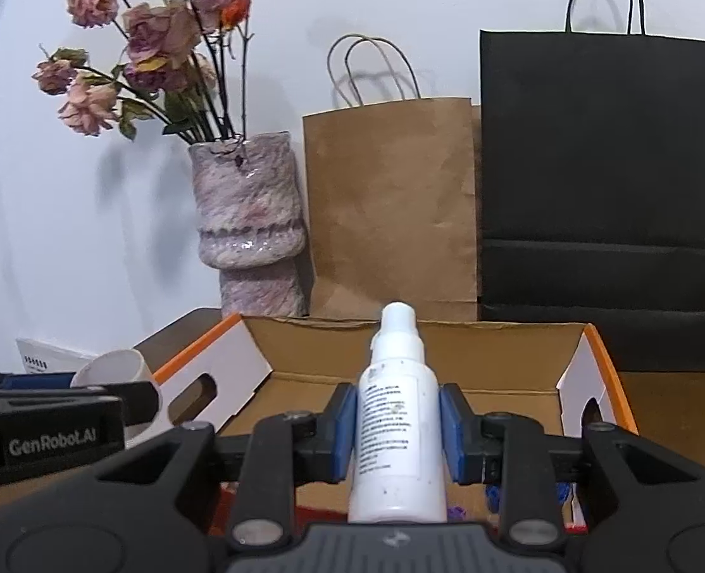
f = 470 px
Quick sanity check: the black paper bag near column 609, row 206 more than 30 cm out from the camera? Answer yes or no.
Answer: Yes
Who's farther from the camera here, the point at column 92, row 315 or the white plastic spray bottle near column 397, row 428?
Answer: The point at column 92, row 315
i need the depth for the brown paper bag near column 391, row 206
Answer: 50.1 cm
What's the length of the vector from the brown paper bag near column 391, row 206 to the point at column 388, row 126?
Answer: 8.7 cm
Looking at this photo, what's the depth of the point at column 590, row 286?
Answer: 40.3 cm
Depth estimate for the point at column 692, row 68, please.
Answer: 30.5 cm
